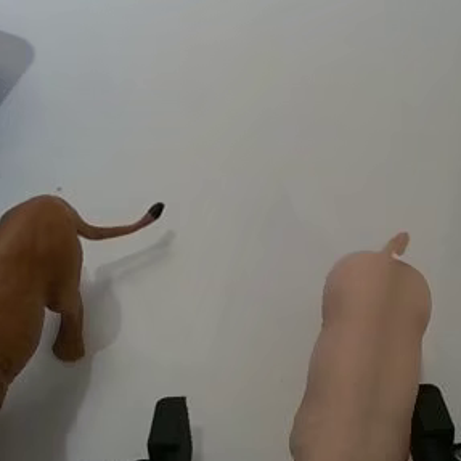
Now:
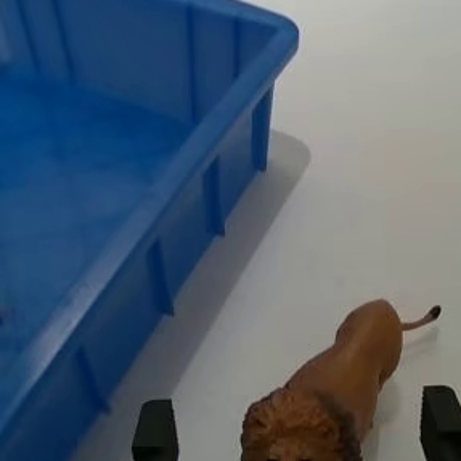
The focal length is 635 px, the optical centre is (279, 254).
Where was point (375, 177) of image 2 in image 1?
[111, 72]
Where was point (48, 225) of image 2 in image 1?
out of view
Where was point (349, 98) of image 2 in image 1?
out of view
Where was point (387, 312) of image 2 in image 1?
[54, 208]
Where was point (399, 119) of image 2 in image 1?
[145, 7]
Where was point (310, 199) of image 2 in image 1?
[27, 104]
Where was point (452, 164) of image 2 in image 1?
[205, 50]
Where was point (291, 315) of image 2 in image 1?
out of view
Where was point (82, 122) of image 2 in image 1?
out of view
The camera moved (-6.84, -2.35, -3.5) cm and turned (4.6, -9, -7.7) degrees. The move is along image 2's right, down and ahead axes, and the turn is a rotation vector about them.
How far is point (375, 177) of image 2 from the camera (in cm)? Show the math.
In image 1: (111, 72)
Lens distortion: small
With the camera's turn undone = (111, 72) rotated by (-4.6, 9, 7.7) degrees = (237, 117)
Disparity in x = 237 - 375 = -138 px
Pixels from centre = 237 - 279 = -42 px
Depth = (focal length * move right - pixels from centre * move ahead) / disparity = (635 * (-6.84) - (-42) * (-3.5)) / (-138) = (-4343.4 - 147) / (-138) = -4490.4 / (-138) = 32.5 cm
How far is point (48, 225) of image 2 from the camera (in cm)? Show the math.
In image 1: out of view, so can't triangulate
Depth ~ 28.7 cm
